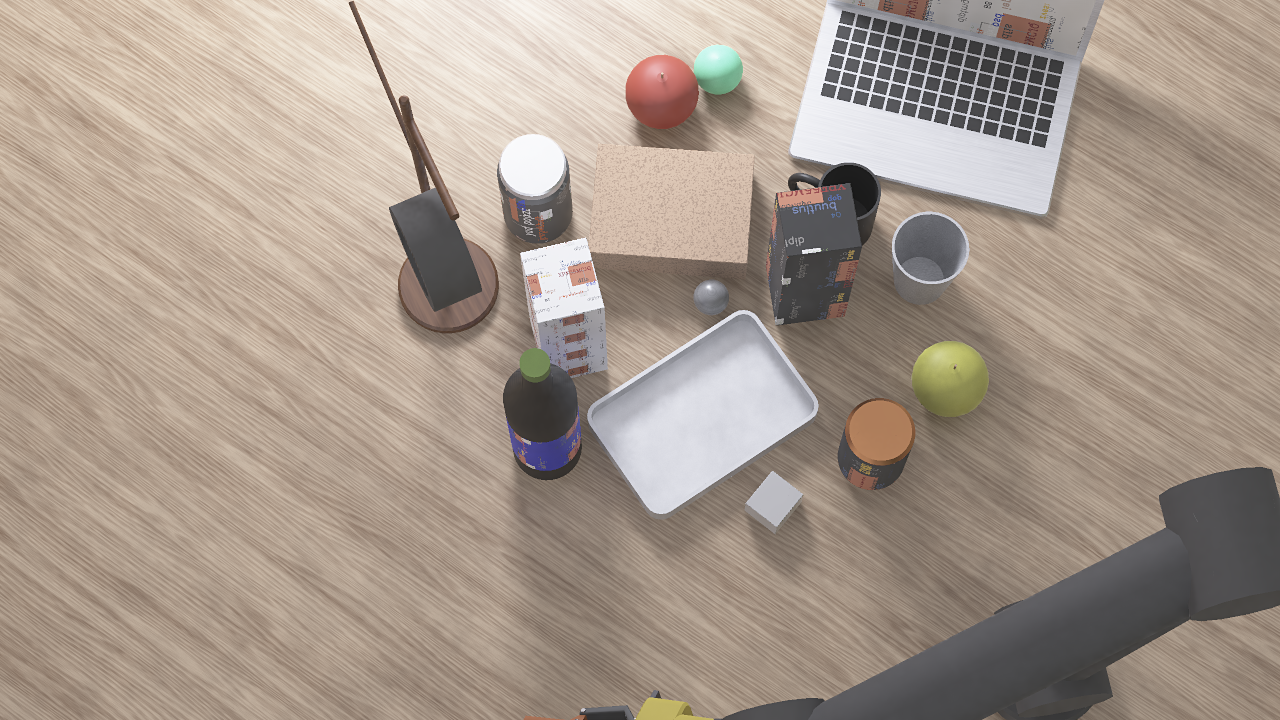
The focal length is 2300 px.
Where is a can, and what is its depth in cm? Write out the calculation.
Position in the image: (876, 443)
Endpoints: (843, 431), (907, 456)
Apparent size = √((907 - 843)² + (456 - 431)²) = 69 px
Actual size ≈ 7.2 cm
Depth = focal length · actual size / apparent size = 2300 · 7.2 / 69 = 240.0 cm
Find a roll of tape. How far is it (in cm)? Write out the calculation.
Position in the image: (435, 250)
Endpoints: (413, 197), (458, 301)
Apparent size = √((458 - 413)² + (301 - 197)²) = 113 px
Actual size ≈ 10.4 cm
Depth = focal length · actual size / apparent size = 2300 · 10.4 / 113 = 211.7 cm
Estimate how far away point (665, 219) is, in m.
2.559
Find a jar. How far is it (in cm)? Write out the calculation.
Position in the image: (535, 188)
Endpoints: (500, 194), (570, 183)
Apparent size = √((570 - 500)² + (194 - 183)²) = 71 px
Actual size ≈ 7.7 cm
Depth = focal length · actual size / apparent size = 2300 · 7.7 / 71 = 249.4 cm
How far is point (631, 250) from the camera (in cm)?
254.8
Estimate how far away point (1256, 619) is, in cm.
246.9
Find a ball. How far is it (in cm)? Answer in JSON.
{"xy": [711, 297], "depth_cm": 254.3}
